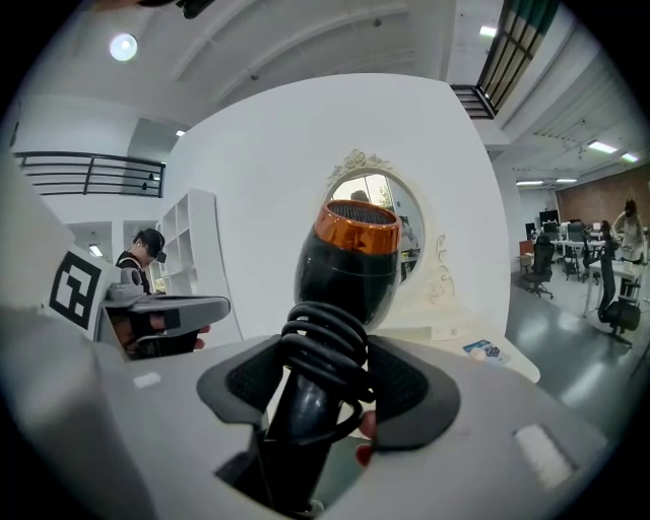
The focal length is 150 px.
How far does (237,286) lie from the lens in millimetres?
1166

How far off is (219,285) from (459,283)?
5.275ft

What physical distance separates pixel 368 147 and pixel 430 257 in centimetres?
58.0

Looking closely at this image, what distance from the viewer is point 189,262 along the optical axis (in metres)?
1.110

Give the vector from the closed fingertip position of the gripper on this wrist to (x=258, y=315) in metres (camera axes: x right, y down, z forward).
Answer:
(-0.507, 0.377, 0.984)

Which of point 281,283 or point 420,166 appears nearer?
point 420,166

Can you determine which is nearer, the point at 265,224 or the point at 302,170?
the point at 302,170

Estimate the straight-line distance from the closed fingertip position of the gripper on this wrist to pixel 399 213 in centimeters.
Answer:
67.9

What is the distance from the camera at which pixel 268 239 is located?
89.3cm

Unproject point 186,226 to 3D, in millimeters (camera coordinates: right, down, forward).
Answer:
(-1231, -291, 1071)

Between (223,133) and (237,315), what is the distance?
5.824ft

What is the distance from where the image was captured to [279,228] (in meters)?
0.846

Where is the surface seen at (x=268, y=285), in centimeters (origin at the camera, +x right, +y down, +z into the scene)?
(-37.9, 17.6, 98.6)

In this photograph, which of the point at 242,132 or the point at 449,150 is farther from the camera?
the point at 242,132

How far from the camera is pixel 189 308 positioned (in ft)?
0.384

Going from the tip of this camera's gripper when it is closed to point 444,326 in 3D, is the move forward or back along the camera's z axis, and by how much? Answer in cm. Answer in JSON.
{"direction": "forward", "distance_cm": 38.2}

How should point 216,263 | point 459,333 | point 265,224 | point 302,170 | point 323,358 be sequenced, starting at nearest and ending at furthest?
point 323,358, point 459,333, point 302,170, point 265,224, point 216,263

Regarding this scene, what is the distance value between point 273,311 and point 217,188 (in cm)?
119.9

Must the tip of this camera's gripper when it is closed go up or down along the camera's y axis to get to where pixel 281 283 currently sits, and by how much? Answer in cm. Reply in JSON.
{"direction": "down", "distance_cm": 9.7}

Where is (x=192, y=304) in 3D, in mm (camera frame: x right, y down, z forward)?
(-132, 44, 121)

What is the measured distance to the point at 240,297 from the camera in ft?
3.818

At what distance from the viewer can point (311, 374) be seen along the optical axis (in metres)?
0.079

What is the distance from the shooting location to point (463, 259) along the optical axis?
0.532 meters

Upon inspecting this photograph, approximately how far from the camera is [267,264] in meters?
0.939

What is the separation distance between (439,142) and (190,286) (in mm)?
2327

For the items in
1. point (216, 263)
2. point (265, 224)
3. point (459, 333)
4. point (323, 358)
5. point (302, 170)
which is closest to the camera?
point (323, 358)

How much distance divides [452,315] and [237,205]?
59.63 inches
